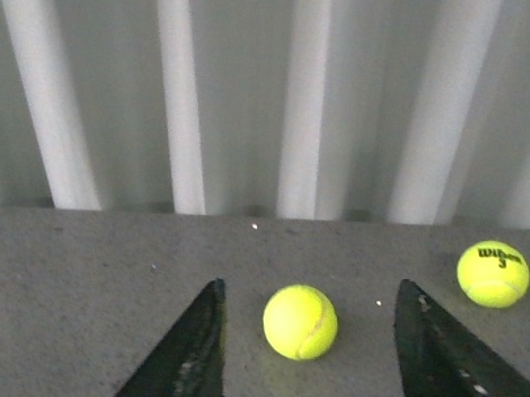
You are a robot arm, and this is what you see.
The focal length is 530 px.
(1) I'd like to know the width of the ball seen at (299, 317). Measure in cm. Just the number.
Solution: 6.7
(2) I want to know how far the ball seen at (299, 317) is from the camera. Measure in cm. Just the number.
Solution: 45.7
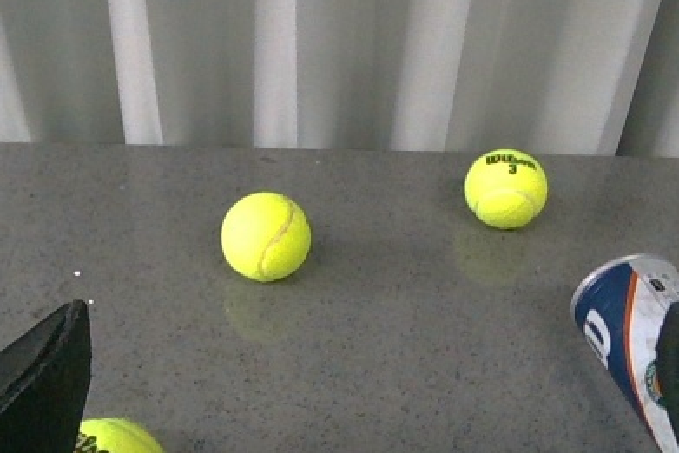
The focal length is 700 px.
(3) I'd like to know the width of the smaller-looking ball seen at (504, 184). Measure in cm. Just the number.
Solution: 6.8
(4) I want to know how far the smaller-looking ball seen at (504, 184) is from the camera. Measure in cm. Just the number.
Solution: 57.2
